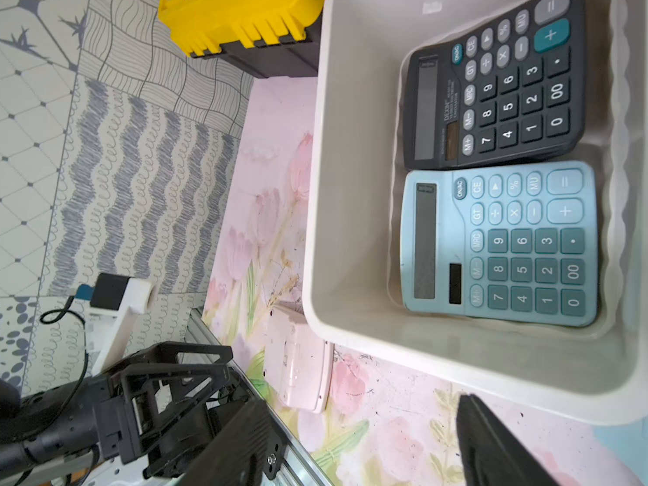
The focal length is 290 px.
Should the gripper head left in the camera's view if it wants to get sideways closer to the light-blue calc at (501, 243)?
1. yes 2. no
2. no
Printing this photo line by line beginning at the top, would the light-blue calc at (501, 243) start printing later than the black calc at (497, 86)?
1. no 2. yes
2. yes
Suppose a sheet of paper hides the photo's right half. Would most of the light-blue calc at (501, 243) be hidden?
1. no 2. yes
2. yes
